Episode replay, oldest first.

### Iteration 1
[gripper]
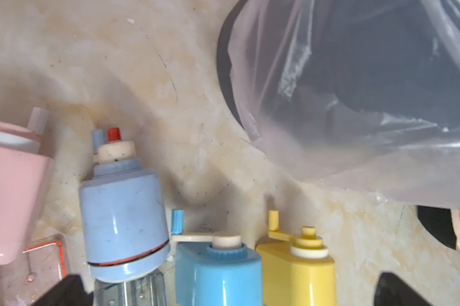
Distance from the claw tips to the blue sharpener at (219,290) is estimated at 6 inches.
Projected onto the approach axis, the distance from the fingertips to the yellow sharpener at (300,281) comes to 5 inches.

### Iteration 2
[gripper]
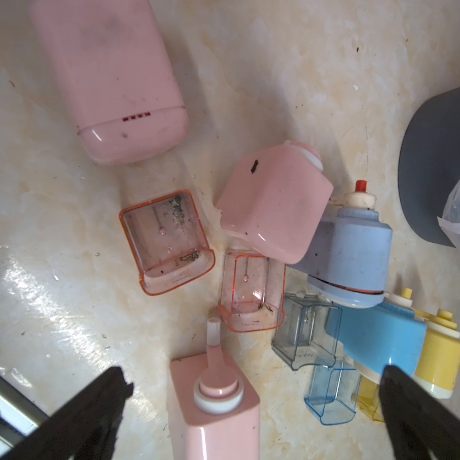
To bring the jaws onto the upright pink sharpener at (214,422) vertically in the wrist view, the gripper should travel 4 inches down.
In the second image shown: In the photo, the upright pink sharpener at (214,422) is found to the left of the gripper.
